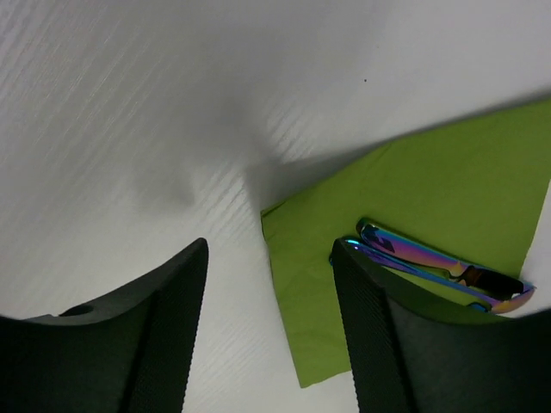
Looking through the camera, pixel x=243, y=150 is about 155 mm away.
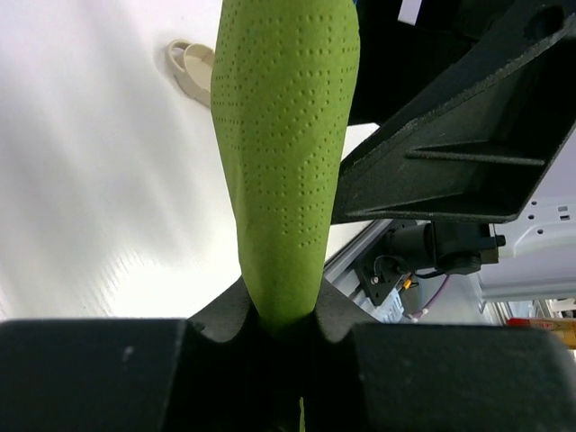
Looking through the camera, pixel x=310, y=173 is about 69 mm away.
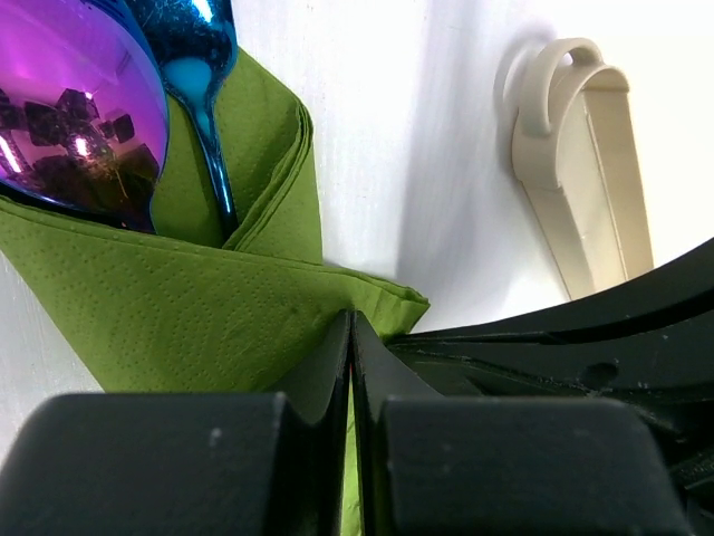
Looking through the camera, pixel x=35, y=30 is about 72 mm away.
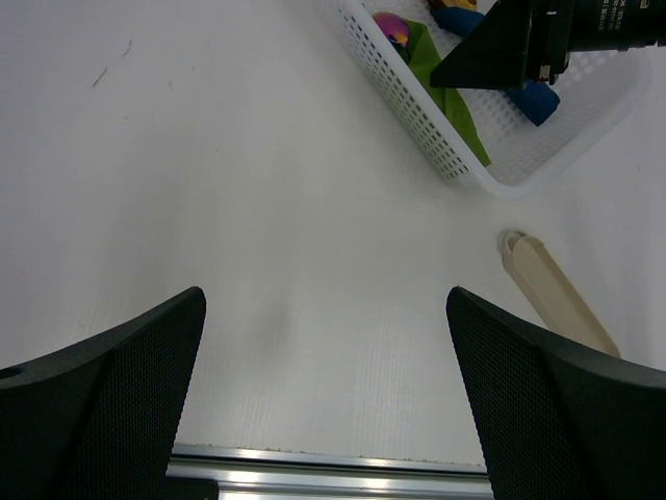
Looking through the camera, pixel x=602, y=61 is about 463 mm away.
